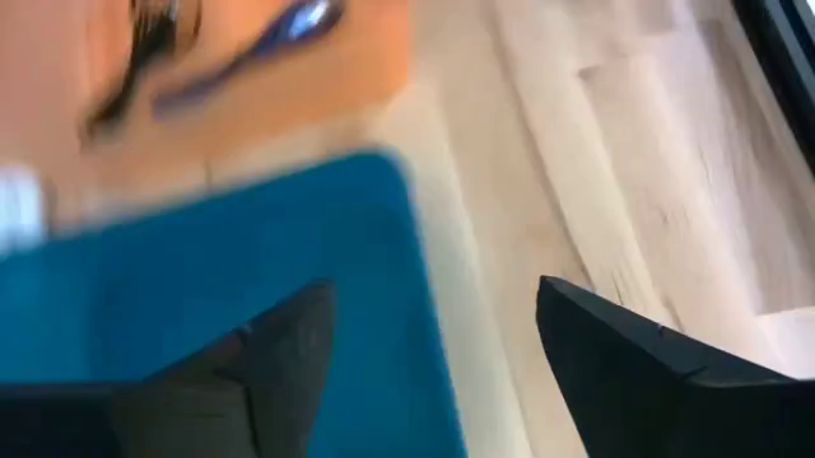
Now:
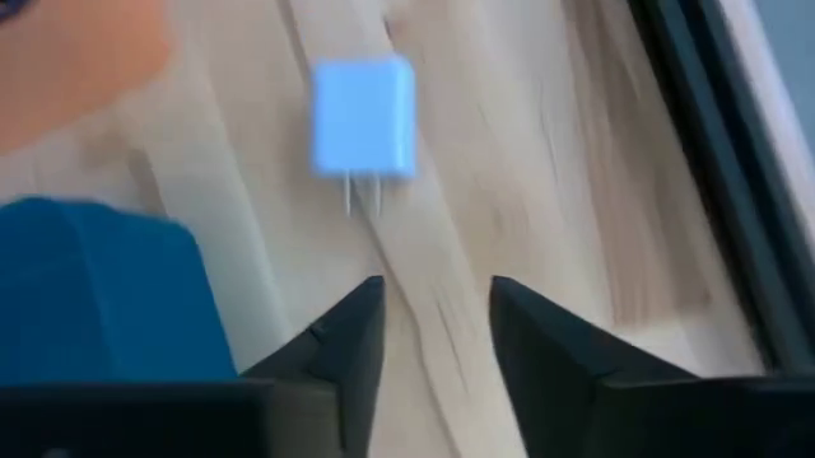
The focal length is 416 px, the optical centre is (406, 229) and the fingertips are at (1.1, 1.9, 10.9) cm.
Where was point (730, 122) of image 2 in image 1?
out of view
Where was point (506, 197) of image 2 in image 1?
[670, 202]
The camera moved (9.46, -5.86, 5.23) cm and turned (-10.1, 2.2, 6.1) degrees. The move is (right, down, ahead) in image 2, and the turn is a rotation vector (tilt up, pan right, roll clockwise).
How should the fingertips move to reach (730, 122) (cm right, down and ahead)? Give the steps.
Match in image 1: out of view, so can't triangulate
Depth ≈ 15.2 cm
Right of the camera ≈ 12.0 cm
Down from the camera ≈ -4.0 cm
Offset = (right, down, depth) − fingertips = (12.0, -4.0, 15.2) − (1.1, 1.9, 10.9) = (10.9, -5.9, 4.3) cm
Is that point where the fingertips would close? no
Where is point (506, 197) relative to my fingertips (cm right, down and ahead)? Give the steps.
Match in image 1: (670, 202)
Lens distortion: small
With the camera's turn undone = (670, 202) rotated by (10.1, -2.2, -6.1) degrees = (648, 101)
Shift in x = 648 − 506 = 142 px
Pixels from centre = 648 − 406 = 242 px
Depth = (focal length × move right − pixels from centre × move ahead) / shift = (416 × 9.46 − 242 × 5.23) / 142 = (3935.36 − 1265.66) / 142 = 2669.7 / 142 = 18.8 cm
Right of the camera = (x − centre x) × depth / focal length = (506 − 406) × 18.8 / 416 = 4.5 cm
Down from the camera = (y − centre y) × depth / focal length = (197 − 229) × 18.8 / 416 = -1.4 cm
Offset = (right, down, depth) − fingertips = (4.5, -1.4, 18.8) − (1.1, 1.9, 10.9) = (3.4, -3.3, 7.9) cm
Is that point where the fingertips would close? no
